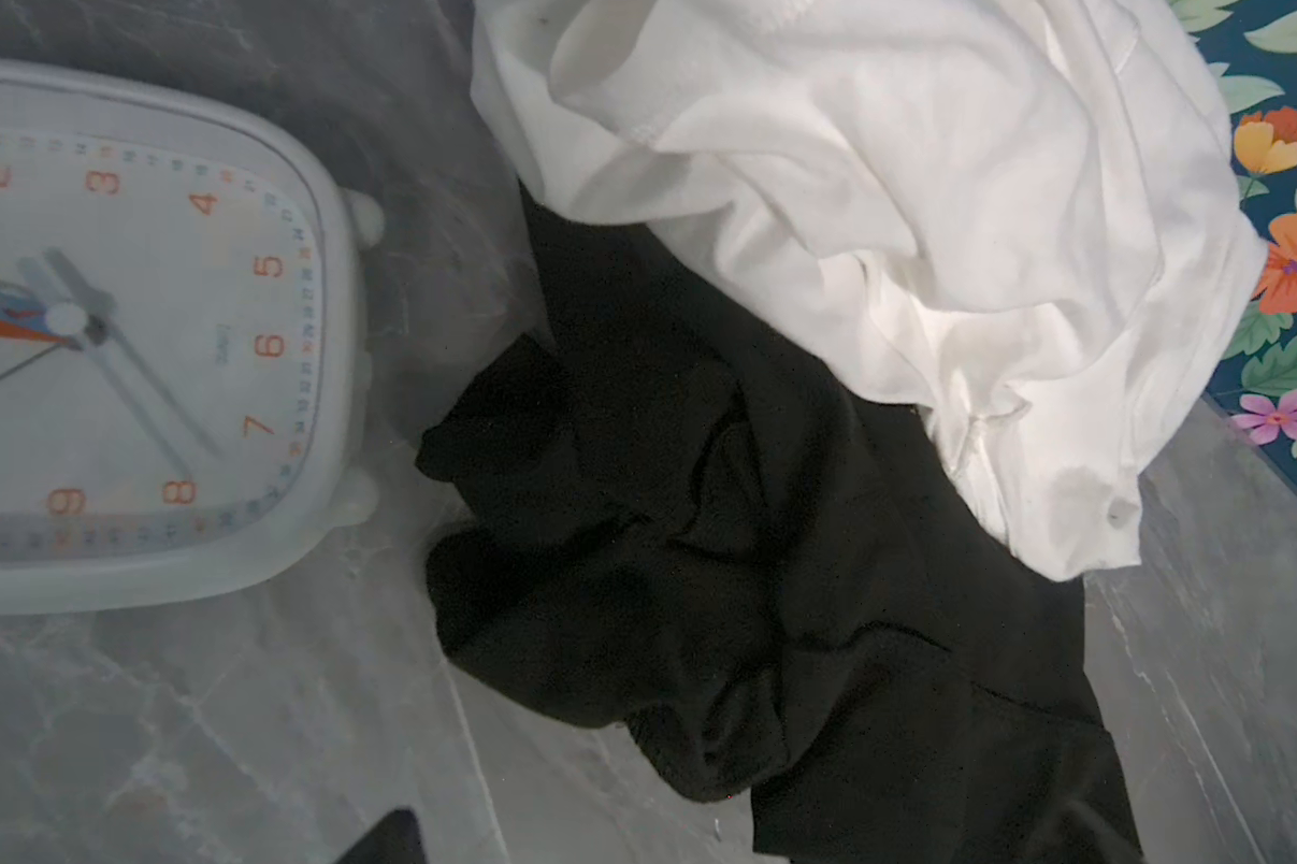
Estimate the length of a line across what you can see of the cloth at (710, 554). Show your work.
Physical span ≈ 26.2 cm
Endpoints: (467, 389), (1137, 844)
Span in pixels = √((1137 − 467)² + (844 − 389)²) = 810 px
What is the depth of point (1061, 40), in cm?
20.0
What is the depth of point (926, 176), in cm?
17.8
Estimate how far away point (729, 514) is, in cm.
19.8
